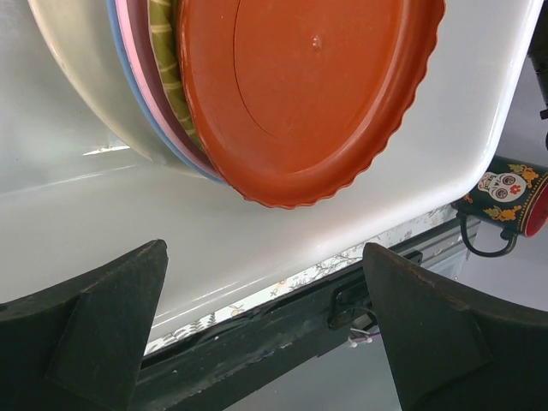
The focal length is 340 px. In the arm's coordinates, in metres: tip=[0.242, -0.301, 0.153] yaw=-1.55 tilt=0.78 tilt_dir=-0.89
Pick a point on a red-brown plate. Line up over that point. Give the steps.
Red-brown plate: at (301, 86)
Spot straight below the gripper: (175, 186)
Error right in the image ≈ 0.052 m
Error up in the image ≈ 0.064 m
Image right, in the arm's axes = (cos(yaw), sin(yaw)) = (cos(-1.55), sin(-1.55)) = (0.021, -1.000)
Image up, in the arm's axes = (-sin(yaw), cos(yaw)) = (1.000, 0.021)
Move = error right × image right + error up × image up = 0.052 × (0.021, -1.000) + 0.064 × (1.000, 0.021) = (0.065, -0.051) m
Goal = tip + move = (0.242, -0.301) + (0.065, -0.051) = (0.307, -0.352) m
Length of the move = √(0.065² + (-0.051)²) = 0.083 m
Lined up to begin with (within 0.02 m)? 0.083 ≥ 0.02, so no
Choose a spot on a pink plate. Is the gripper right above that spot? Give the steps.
Pink plate: at (130, 27)
Spot straight below the gripper: (175, 186)
Error right in the image ≈ -0.034 m
Error up in the image ≈ 0.088 m
Image right, in the arm's axes = (cos(yaw), sin(yaw)) = (cos(-1.55), sin(-1.55)) = (0.021, -1.000)
Image up, in the arm's axes = (-sin(yaw), cos(yaw)) = (1.000, 0.021)
Move = error right × image right + error up × image up = -0.034 × (0.021, -1.000) + 0.088 × (1.000, 0.021) = (0.087, 0.036) m
Goal = tip + move = (0.242, -0.301) + (0.087, 0.036) = (0.329, -0.265) m
Length of the move = √(0.087² + 0.036²) = 0.094 m
Lined up (within 0.02 m)? 0.094 ≥ 0.02, so no
